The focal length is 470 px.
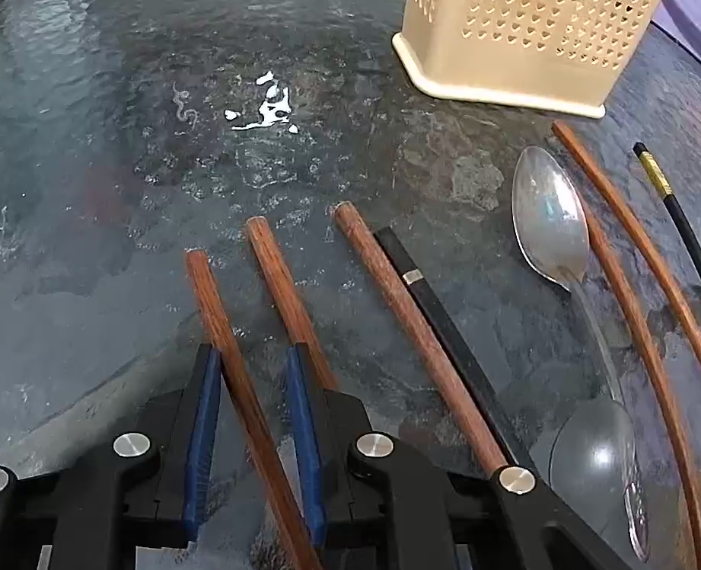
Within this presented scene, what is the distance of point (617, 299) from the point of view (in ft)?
0.57

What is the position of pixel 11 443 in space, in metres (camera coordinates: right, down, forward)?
(-0.094, 0.050, 0.104)

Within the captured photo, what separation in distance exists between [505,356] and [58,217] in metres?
0.17

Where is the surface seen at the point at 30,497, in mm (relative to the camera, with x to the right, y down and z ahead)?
(-50, 37, 58)

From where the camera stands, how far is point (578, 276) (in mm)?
174

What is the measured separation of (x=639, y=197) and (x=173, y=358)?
0.782 feet

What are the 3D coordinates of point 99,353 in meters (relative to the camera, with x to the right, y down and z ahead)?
(-0.074, 0.022, 0.125)

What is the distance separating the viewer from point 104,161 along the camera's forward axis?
16.4cm

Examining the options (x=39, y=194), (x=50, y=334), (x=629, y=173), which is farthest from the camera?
(x=629, y=173)

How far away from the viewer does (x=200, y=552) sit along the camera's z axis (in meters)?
0.10

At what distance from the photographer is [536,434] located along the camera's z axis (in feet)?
0.46

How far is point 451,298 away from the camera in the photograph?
0.16m

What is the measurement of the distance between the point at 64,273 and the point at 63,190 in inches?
1.57

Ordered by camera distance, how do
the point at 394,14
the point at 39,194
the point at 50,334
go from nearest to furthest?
the point at 50,334 → the point at 39,194 → the point at 394,14

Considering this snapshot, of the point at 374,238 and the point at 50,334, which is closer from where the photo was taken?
the point at 50,334

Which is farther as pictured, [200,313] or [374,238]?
[374,238]

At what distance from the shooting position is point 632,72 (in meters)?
0.32

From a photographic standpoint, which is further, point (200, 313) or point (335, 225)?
point (335, 225)

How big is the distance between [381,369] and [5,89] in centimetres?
22.8

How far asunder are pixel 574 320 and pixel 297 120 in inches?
5.59

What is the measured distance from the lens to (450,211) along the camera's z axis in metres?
0.18

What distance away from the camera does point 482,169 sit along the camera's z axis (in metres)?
0.20

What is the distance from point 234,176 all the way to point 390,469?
0.13m
